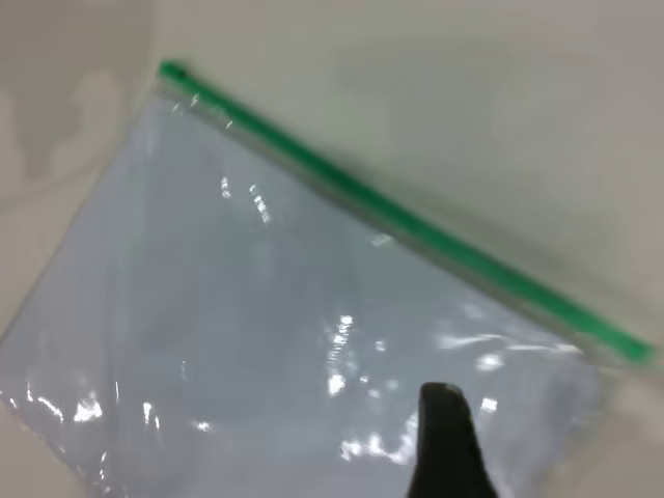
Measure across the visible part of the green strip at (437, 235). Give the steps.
Real size ≈ 31.7 cm
Endpoints: (159, 69), (647, 361)
Size in the image = √((647 − 159)² + (361 − 69)²) = 569 px
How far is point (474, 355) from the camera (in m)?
0.31
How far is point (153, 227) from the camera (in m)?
0.39
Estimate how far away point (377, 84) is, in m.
0.34
